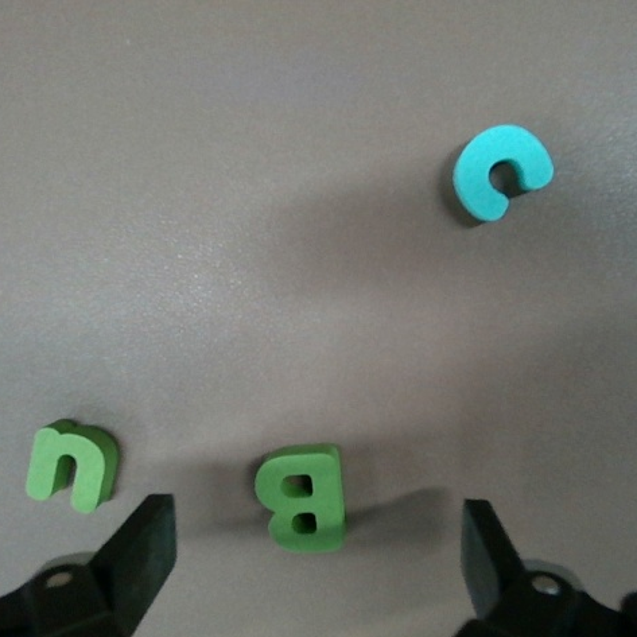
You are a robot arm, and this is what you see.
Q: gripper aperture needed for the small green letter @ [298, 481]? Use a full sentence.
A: The width of the small green letter @ [298, 481] is 0.024m.
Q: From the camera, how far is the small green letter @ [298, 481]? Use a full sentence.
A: Relative to the camera, the small green letter @ [298, 481] sits at a depth of 0.161m.
